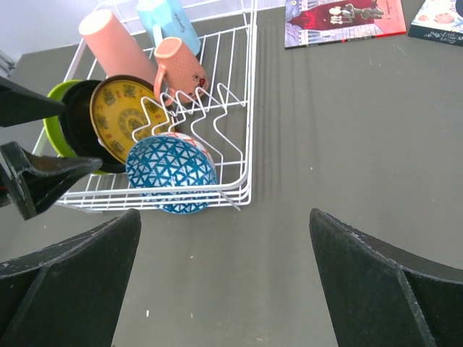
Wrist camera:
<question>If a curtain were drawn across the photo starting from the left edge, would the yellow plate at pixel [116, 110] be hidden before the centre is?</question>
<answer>yes</answer>
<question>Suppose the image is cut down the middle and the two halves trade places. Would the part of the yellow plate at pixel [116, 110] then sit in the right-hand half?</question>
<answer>yes</answer>
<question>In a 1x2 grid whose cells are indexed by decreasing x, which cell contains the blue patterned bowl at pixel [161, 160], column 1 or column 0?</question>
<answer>column 1</answer>
